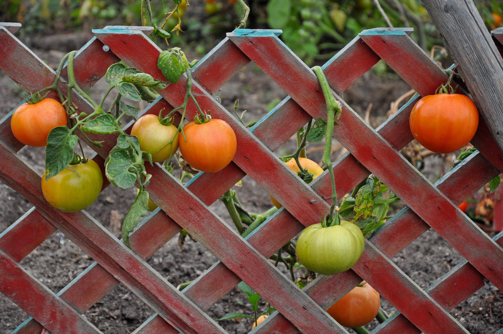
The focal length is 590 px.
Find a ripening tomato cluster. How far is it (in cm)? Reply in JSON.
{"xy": [149, 134], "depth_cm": 62.9}
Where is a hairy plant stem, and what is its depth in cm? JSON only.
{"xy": [327, 149], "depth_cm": 64.0}
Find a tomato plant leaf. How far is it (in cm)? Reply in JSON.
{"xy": [135, 215], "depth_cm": 61.9}
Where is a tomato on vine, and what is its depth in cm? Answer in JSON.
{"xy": [444, 120], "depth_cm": 63.5}
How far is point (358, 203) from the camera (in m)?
0.708
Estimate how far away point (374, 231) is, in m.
0.739
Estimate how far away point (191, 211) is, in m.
0.716
